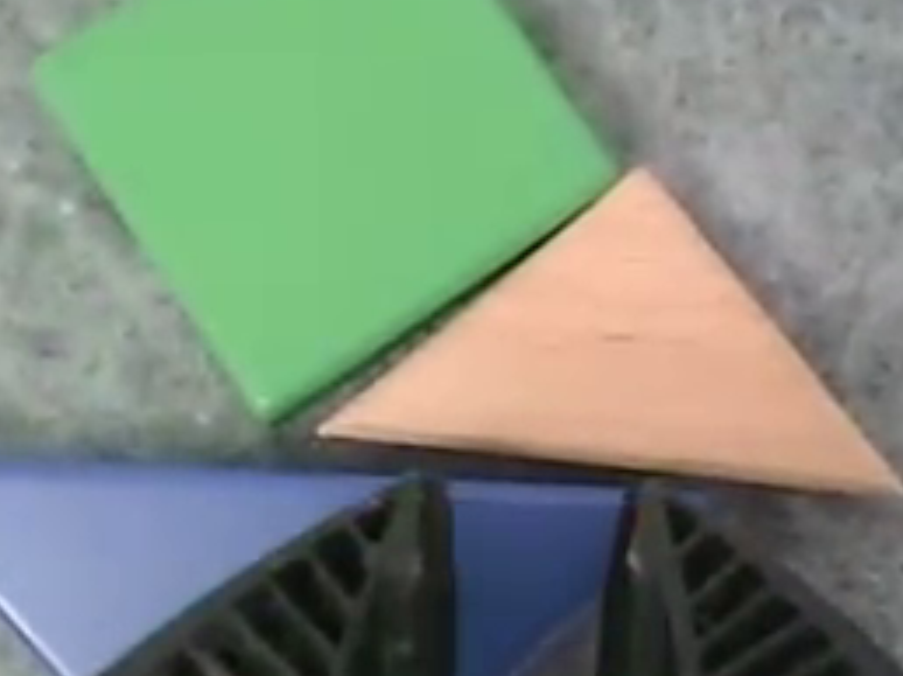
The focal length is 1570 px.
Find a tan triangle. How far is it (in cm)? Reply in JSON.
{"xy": [628, 359], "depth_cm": 13.0}
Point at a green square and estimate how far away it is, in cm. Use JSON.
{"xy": [320, 124], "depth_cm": 13.1}
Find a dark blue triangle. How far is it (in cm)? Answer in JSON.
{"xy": [120, 544], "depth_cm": 12.7}
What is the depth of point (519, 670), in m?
0.130
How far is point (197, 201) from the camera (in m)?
0.130
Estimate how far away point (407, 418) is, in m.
0.129
